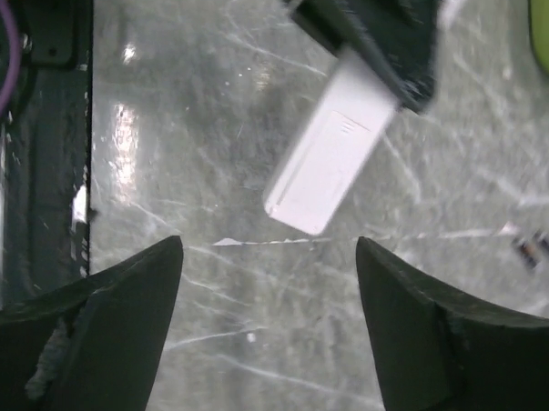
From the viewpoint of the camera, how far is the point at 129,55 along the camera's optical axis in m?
0.320

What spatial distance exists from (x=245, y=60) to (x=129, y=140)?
0.428ft

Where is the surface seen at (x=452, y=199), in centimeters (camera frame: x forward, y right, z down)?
(37.1, 18.7, -0.6)

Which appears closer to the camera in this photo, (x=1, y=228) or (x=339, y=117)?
(x=339, y=117)

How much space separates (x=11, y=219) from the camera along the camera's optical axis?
28.9 cm

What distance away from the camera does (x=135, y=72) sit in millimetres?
319

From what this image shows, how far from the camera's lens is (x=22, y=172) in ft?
0.963

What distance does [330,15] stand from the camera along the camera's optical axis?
5.82 inches

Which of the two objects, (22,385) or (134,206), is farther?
(134,206)

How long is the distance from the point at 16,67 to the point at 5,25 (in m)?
0.037

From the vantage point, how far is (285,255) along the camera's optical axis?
333 millimetres

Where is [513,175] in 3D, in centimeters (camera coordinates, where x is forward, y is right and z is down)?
(38.8, 26.5, -3.3)

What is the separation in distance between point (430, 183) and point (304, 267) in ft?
0.522

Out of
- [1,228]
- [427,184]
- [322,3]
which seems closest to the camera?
[322,3]

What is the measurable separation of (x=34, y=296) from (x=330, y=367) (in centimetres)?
26.1

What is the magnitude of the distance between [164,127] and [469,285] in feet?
1.116

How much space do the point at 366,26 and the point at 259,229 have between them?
0.700 feet

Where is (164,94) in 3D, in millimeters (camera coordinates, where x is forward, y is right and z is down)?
(323, -99, -101)

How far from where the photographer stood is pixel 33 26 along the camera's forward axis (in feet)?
0.982

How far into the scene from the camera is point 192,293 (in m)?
0.314

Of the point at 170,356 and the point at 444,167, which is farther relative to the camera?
the point at 444,167

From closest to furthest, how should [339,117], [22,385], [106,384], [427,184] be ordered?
[22,385] → [106,384] → [339,117] → [427,184]

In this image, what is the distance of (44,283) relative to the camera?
0.291m
